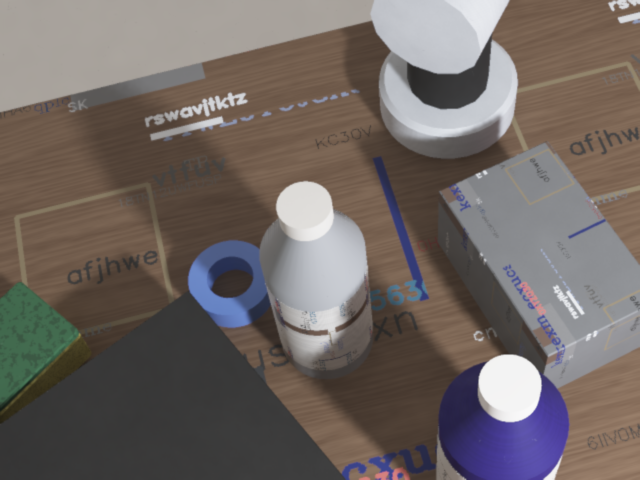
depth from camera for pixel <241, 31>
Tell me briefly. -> The camera is 2054 millimeters from pixel <241, 31>.
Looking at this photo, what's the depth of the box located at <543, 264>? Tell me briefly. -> I'd say 679 millimeters.
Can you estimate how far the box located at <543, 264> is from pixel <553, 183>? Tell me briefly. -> 60 millimeters
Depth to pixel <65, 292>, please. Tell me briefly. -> Pixel <65, 292> sits about 774 millimeters away.
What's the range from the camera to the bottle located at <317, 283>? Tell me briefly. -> Somewhere near 618 millimeters.
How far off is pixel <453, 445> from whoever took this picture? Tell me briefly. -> 573 millimeters or so.
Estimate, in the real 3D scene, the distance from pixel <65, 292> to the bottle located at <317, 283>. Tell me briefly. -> I get 236 millimeters.
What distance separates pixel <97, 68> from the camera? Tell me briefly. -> Pixel <97, 68> sits about 2038 millimeters away.
